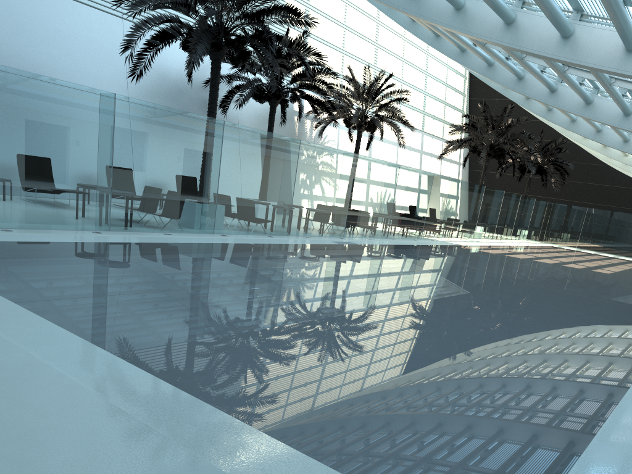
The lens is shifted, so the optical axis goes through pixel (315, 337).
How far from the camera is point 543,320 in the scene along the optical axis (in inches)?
354

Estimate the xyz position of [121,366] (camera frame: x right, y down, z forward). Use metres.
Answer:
(-1.54, 0.23, 4.27)

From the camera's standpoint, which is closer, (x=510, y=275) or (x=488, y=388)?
(x=488, y=388)

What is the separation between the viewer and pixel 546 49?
8.28 metres

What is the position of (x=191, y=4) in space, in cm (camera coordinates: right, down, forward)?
(-289, -771, 1245)

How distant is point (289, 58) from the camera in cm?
1878

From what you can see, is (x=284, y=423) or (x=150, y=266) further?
(x=150, y=266)

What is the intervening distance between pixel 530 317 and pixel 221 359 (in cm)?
617

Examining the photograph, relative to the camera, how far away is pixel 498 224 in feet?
94.6

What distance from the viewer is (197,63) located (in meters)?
11.7

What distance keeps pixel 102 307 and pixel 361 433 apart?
137 inches

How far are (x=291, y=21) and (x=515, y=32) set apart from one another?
580 centimetres

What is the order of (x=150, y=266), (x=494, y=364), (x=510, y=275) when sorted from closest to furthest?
(x=494, y=364)
(x=150, y=266)
(x=510, y=275)

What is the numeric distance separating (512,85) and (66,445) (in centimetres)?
1507

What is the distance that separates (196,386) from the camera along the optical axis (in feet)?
13.5

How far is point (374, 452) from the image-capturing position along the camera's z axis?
3507 mm

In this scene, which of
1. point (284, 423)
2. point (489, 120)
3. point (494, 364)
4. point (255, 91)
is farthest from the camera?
point (489, 120)

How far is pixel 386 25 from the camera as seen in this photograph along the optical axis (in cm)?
2983

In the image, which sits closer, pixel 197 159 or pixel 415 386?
pixel 415 386

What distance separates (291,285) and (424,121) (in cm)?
2958

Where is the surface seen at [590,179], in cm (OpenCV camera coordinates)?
(1809, -1037, 3548)

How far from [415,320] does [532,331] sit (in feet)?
6.20

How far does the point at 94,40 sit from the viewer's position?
652 inches
